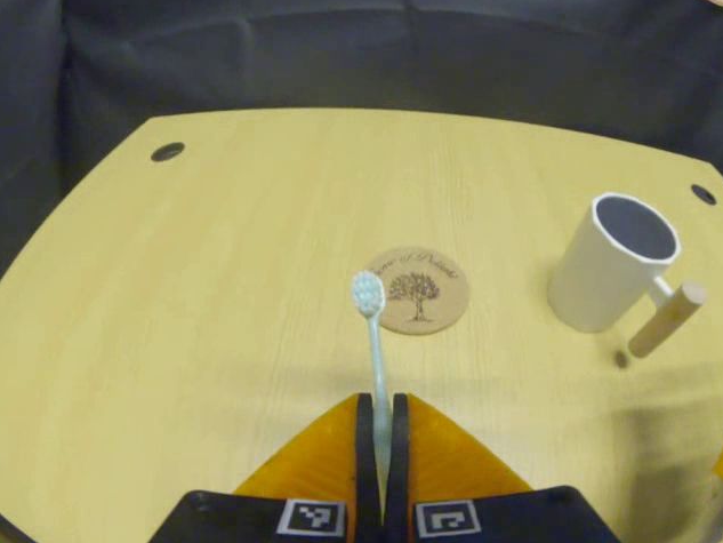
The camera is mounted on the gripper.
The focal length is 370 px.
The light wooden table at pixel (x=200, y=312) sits 29.6 cm from the camera.
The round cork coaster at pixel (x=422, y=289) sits 31.1 cm from the camera.
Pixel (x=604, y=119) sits 52.7 cm from the camera.
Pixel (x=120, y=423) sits 21.9 cm from the camera.
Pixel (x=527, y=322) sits 28.9 cm from the camera.
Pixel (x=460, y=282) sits 31.6 cm from the camera.
